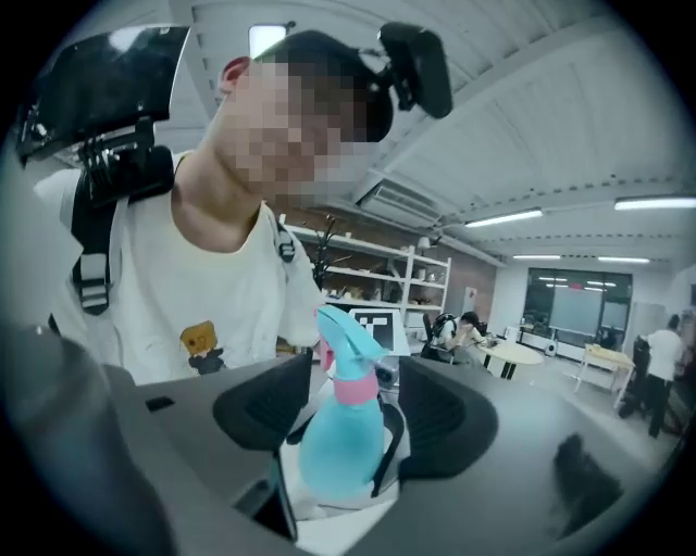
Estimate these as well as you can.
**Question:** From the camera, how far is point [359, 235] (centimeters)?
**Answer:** 329.4cm or so.

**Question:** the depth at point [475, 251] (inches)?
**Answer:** I'd say 165.3in.

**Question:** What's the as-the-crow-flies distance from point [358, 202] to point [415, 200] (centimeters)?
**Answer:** About 117.0cm.

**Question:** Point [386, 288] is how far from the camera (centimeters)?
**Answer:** I'd estimate 327.2cm.

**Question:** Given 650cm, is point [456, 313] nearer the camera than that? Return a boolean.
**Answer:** true

